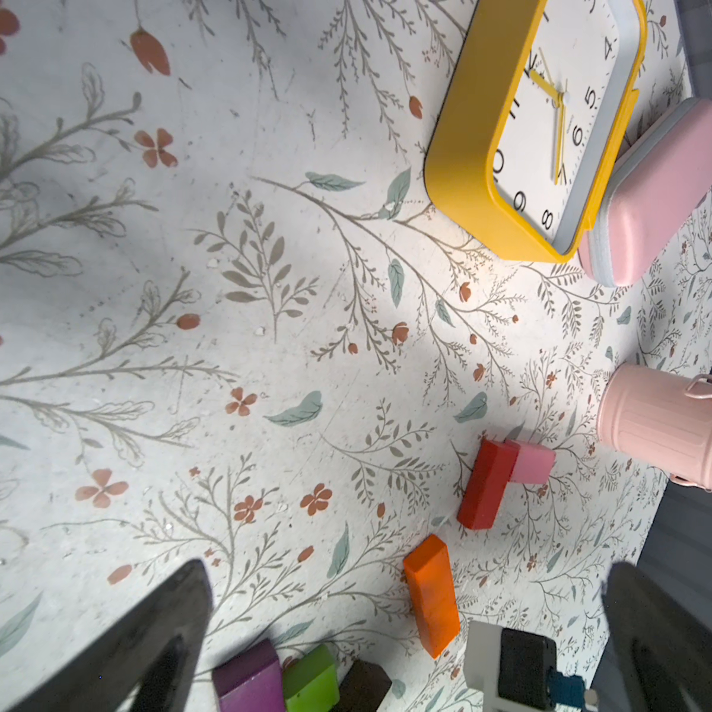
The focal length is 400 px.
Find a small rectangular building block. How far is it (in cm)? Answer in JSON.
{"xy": [496, 458], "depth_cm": 28.2}
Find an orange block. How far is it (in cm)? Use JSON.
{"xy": [429, 562], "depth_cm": 26.2}
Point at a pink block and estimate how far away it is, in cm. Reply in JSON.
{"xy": [536, 458], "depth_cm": 31.6}
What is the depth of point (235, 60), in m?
0.141
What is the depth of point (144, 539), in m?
0.159
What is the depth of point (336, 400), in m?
0.202
